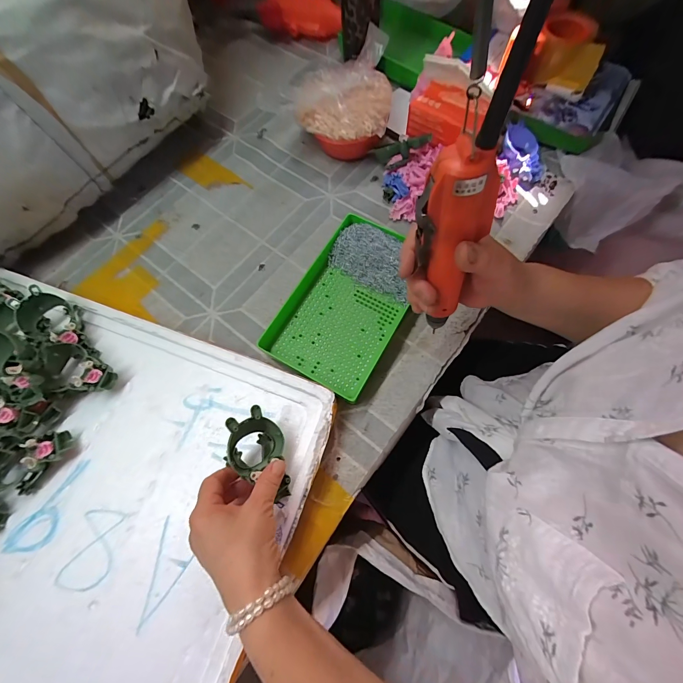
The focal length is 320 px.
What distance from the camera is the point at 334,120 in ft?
1.622

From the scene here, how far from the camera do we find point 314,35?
0.622 m

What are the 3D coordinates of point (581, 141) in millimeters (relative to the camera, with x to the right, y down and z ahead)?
(371, -309, 489)

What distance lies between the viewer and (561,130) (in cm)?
48.2

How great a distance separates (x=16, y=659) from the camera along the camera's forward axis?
0.321 meters

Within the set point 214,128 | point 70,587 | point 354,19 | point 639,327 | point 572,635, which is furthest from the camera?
point 214,128

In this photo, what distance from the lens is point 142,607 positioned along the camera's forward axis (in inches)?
12.98

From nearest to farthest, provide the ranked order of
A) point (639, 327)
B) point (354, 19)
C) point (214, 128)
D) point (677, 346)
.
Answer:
point (677, 346)
point (639, 327)
point (354, 19)
point (214, 128)

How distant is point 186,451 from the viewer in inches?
14.87

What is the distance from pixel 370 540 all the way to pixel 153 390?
357mm

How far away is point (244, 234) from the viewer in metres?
0.518

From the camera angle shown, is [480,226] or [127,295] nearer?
[480,226]

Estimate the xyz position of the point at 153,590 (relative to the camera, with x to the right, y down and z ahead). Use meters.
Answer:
(-0.198, 0.261, 0.333)

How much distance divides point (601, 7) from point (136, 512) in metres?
0.878

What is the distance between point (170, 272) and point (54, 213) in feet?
0.606

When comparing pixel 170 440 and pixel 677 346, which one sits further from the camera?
pixel 170 440

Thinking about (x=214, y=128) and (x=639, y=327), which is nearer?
(x=639, y=327)

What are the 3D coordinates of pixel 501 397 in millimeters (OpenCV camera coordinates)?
(203, 71, 402)

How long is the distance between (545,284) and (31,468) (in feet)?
1.910

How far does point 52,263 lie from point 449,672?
88.9 cm

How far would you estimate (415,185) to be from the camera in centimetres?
49.9

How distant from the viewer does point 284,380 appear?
389 millimetres

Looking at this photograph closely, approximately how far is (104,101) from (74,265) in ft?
0.798
